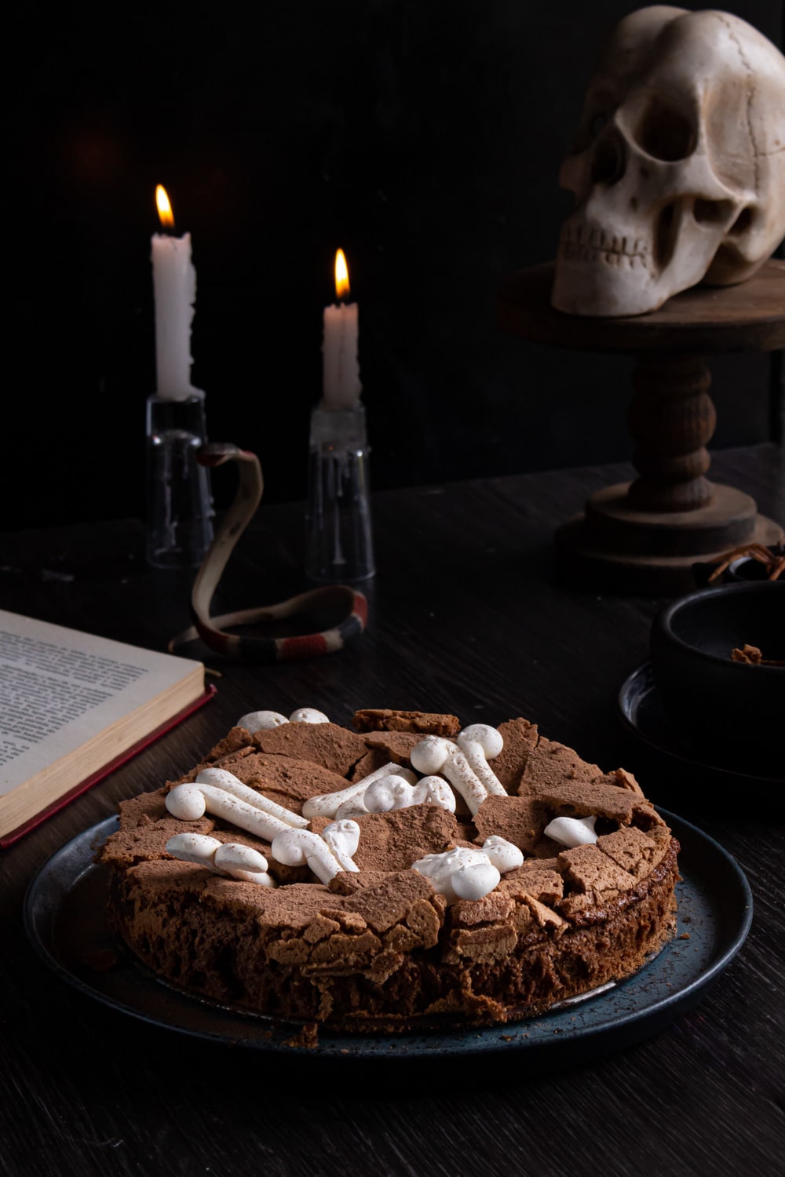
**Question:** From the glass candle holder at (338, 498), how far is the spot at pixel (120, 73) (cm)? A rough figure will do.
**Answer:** About 31 centimeters.

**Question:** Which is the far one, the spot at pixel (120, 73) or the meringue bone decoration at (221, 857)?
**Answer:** I'd go with the spot at pixel (120, 73).

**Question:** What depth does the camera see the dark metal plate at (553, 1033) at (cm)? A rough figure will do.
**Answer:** 82 centimeters from the camera.

